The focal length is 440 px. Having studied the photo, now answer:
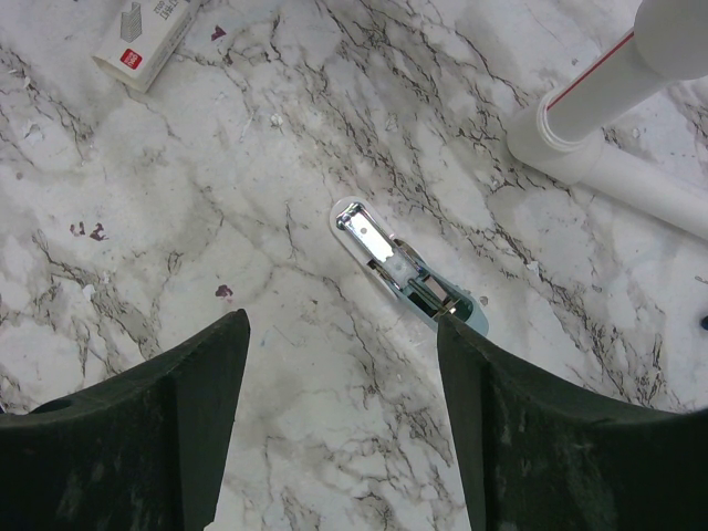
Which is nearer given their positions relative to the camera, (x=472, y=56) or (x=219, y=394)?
(x=219, y=394)

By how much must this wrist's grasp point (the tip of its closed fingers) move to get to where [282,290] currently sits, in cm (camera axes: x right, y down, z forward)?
(-3.8, -0.7, 10.7)

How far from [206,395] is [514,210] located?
21.8 cm

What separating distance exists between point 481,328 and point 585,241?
122mm

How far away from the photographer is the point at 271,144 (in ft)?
0.841

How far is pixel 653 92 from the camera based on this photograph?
6.32 inches

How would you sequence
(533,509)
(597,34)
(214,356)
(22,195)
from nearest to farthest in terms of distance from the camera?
1. (533,509)
2. (214,356)
3. (22,195)
4. (597,34)

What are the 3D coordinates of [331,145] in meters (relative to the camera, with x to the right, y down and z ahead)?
(-0.016, -0.074, 0.259)

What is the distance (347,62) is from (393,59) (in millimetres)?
28

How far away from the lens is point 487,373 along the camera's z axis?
9.2 centimetres

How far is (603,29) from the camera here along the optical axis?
273 millimetres

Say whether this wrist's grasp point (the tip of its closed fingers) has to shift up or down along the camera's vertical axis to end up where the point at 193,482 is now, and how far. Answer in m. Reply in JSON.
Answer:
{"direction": "down", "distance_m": 0.031}

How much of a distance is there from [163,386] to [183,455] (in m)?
0.019

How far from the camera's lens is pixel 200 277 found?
25.2cm

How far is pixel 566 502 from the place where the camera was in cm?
6.2

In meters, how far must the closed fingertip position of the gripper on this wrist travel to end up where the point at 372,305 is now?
0.111

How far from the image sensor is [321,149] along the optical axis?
259 millimetres

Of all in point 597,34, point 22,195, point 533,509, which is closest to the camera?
point 533,509

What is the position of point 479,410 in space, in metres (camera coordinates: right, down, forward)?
(0.027, 0.032, 0.097)

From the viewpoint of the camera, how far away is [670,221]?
0.263m

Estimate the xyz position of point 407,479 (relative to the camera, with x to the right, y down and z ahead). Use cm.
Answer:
(3.0, 12.7, 26.0)

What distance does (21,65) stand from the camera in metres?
0.246

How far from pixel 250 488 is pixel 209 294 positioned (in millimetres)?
116

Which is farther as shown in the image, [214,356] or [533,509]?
[214,356]

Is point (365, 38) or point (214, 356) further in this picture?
point (365, 38)

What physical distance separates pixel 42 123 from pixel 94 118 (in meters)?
0.029

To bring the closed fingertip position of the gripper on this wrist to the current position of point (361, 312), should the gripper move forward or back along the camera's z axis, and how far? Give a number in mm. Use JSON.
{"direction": "forward", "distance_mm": 110}
